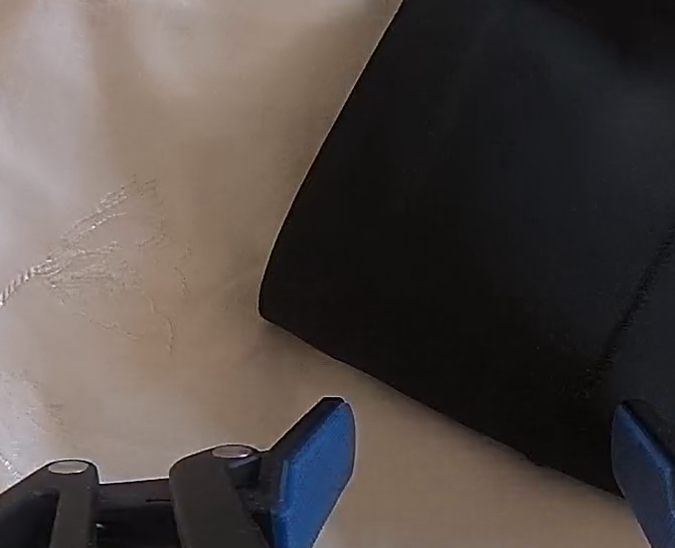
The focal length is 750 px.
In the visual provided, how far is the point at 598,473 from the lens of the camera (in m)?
0.168

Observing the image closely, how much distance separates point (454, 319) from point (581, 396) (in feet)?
0.118

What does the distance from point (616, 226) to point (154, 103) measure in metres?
0.128

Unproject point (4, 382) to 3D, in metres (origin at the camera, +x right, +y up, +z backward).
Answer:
(-0.085, -0.027, -0.175)

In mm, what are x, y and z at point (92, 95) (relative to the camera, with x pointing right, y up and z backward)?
(-71, 49, -200)

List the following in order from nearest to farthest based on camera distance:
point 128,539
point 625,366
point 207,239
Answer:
point 128,539, point 625,366, point 207,239

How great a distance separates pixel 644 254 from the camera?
0.174m

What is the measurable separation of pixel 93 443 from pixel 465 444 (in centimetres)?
9.1

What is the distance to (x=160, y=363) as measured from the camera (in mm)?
181

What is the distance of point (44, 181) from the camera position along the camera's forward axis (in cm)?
19.2

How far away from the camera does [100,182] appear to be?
19.3 cm

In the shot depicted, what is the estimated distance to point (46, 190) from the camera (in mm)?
192

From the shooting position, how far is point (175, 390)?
0.587 ft

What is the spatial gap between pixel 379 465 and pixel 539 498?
0.040 meters

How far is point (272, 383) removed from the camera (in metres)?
0.181

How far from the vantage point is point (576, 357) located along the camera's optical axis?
0.169 metres

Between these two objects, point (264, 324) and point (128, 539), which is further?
point (264, 324)

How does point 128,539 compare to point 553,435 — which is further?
point 553,435

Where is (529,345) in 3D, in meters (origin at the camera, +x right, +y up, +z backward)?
(0.045, -0.017, -0.170)

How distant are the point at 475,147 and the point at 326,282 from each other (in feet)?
0.157

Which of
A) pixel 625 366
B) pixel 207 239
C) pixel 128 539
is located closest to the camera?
pixel 128 539

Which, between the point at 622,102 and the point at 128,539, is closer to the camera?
the point at 128,539

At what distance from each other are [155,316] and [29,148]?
0.061 metres
